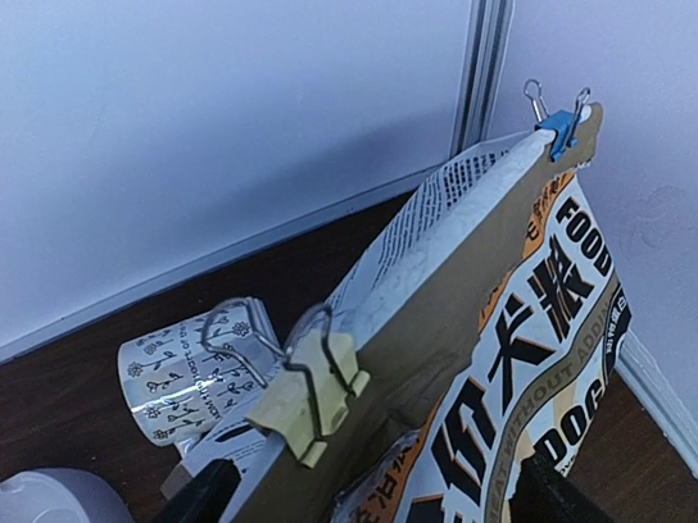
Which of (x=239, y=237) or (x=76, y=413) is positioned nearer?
(x=76, y=413)

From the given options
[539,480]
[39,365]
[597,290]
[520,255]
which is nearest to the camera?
[539,480]

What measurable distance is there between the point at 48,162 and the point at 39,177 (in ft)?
0.057

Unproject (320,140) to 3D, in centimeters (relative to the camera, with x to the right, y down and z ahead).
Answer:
(-2.9, -12.0, 42.2)

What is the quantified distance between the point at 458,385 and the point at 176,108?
1.018ft

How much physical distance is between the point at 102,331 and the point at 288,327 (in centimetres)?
19.8

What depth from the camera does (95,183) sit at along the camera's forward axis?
0.335m

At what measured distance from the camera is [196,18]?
0.921ft

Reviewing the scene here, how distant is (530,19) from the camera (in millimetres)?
355

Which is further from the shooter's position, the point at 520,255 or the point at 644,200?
the point at 644,200

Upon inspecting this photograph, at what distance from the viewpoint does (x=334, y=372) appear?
84mm

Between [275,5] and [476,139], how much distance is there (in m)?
0.302

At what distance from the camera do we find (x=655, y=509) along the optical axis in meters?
0.267

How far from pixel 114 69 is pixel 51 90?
0.174 feet

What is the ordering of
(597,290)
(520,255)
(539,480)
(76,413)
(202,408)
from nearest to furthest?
(539,480) < (520,255) < (597,290) < (202,408) < (76,413)

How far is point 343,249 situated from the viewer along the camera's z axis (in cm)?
45.2

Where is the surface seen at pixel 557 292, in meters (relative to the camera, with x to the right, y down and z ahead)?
(0.094, 0.015, 0.181)

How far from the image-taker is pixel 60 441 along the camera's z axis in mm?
323

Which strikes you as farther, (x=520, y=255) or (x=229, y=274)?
(x=229, y=274)

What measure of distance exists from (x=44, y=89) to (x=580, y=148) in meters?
0.358

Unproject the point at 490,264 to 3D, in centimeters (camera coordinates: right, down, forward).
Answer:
(4.5, 0.1, 13.3)

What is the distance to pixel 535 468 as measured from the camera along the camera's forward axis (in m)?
0.081

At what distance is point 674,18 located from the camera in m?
0.222
